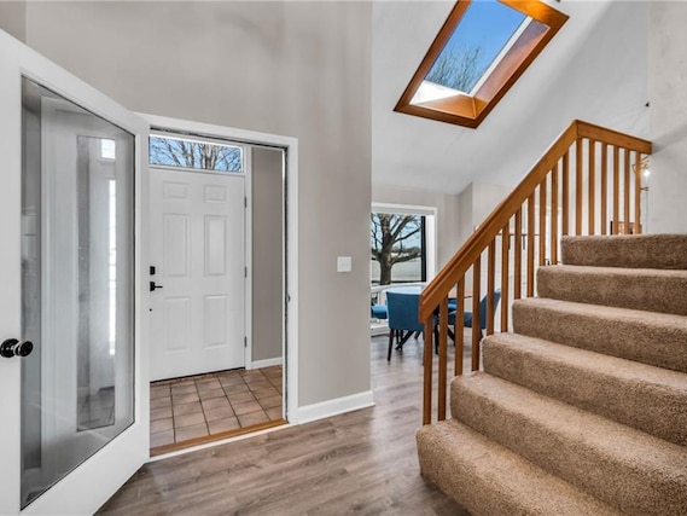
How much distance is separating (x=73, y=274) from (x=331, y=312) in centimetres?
157

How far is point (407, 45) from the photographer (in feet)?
10.8

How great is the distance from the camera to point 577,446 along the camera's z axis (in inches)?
53.5

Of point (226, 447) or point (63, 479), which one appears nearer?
point (63, 479)

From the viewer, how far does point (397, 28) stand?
3138mm

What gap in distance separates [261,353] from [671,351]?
10.6 ft

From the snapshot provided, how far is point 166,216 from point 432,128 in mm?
3207

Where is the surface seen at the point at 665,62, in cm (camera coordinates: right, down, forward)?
(251, -152, 267)

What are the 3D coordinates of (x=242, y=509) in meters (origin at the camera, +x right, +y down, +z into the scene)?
(-0.49, 1.21, 1.67)

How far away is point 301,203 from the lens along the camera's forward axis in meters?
2.47

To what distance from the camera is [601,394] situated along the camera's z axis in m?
1.51

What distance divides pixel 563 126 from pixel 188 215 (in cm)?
501

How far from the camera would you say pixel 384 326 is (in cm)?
531

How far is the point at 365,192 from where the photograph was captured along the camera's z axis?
275 cm

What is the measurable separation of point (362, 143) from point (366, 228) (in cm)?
67

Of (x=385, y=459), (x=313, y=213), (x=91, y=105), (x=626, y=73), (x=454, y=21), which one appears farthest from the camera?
(x=626, y=73)

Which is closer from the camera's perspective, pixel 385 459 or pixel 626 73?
pixel 385 459

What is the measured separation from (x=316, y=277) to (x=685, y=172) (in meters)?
2.88

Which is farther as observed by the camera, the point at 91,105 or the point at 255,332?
the point at 255,332

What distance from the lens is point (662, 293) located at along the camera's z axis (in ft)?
5.77

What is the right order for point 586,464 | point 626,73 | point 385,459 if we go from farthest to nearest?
1. point 626,73
2. point 385,459
3. point 586,464

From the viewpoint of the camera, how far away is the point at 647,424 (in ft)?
4.45

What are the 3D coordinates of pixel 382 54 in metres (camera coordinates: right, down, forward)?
(0.37, -1.95, 3.33)
